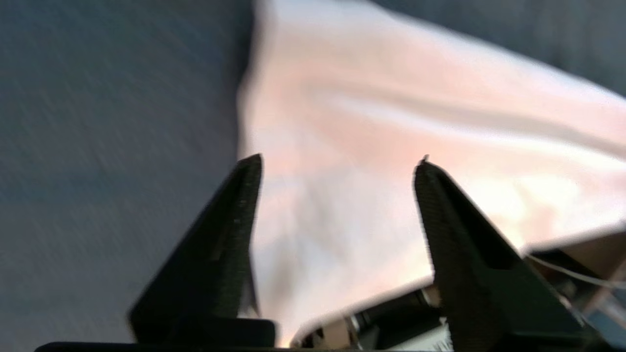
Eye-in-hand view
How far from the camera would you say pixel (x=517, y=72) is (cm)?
About 21.3 cm.
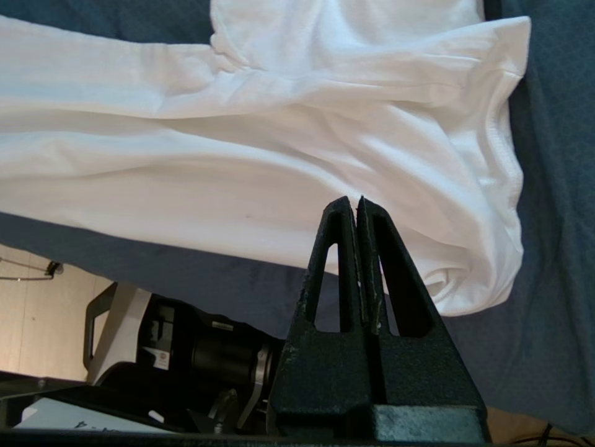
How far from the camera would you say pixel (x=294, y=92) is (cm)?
About 31.2 cm.
